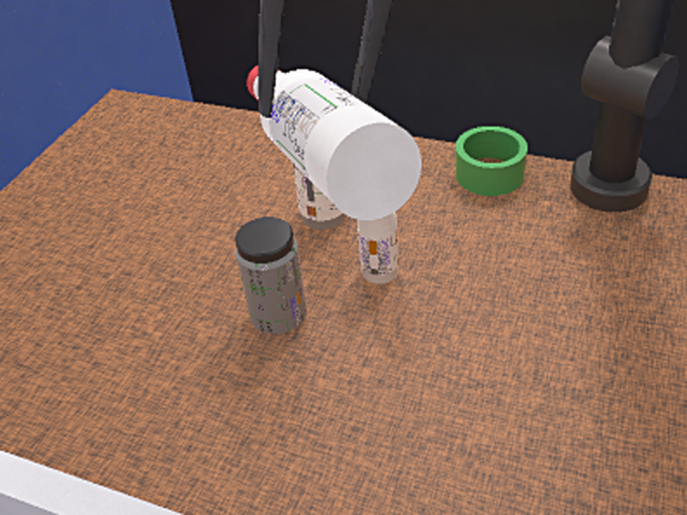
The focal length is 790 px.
- Ranking the spot at pixel 372,151 and the jar at pixel 271,274 by distance from the camera, which comes out farther?
- the jar at pixel 271,274
- From the camera, how far is the bottle at pixel 379,248?
- about 917 mm
- What's the depth to the spot at pixel 262,356?
- about 890 mm
- Out of the spot at pixel 320,215 and the spot at pixel 271,70, which is closer in?
- the spot at pixel 271,70
- Looking at this photo, what's the depth of the spot at pixel 597,202?
- about 1011 mm
- So how far away from us is the spot at pixel 365,264 in this picture?
- about 946 mm
- Where along the depth axis is the spot at pixel 382,259, counting from the camera?
- about 929 mm
